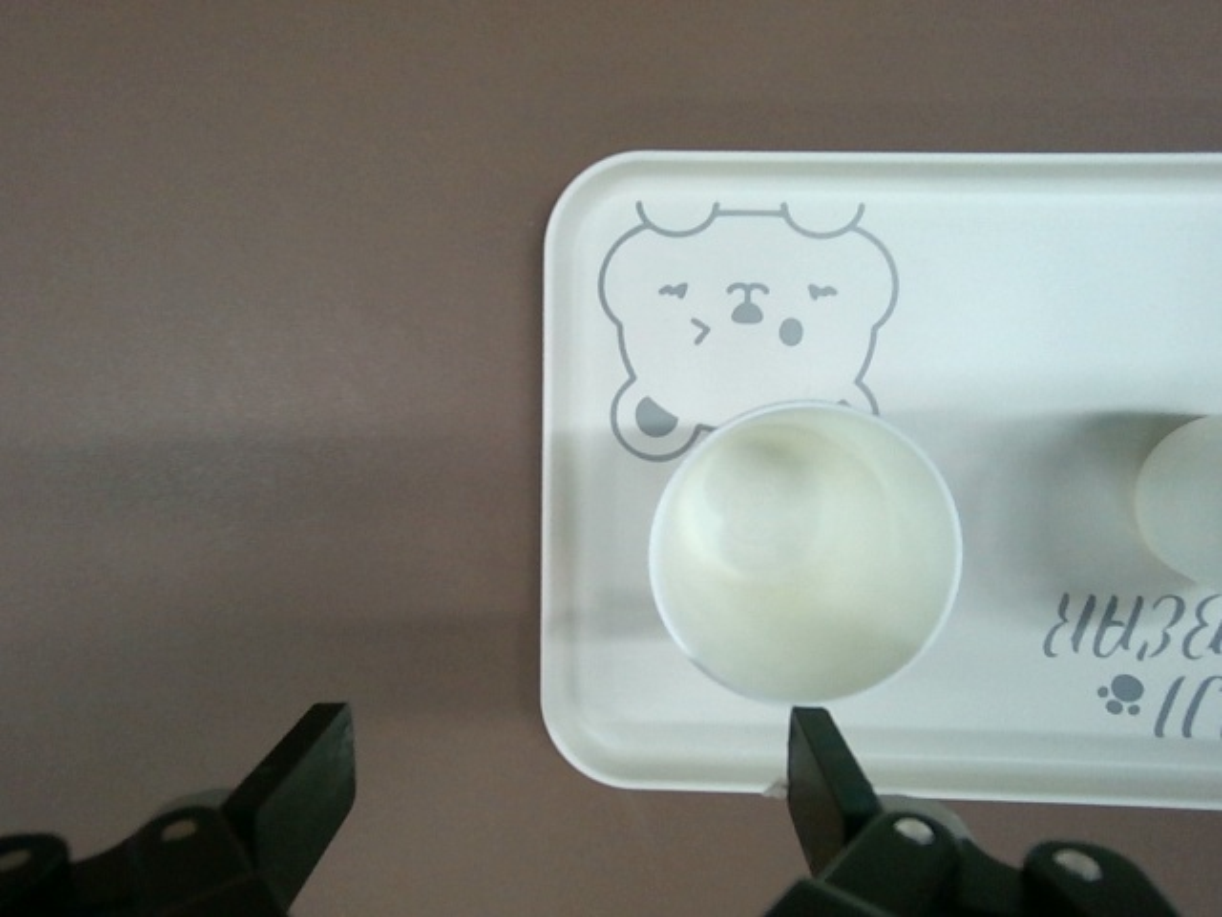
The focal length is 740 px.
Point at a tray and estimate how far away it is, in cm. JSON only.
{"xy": [1020, 306], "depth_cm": 25.5}
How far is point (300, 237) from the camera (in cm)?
26.8
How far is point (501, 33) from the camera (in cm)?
25.9
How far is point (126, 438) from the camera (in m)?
0.276
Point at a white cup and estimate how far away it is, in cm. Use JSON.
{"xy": [1177, 497], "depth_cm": 23.5}
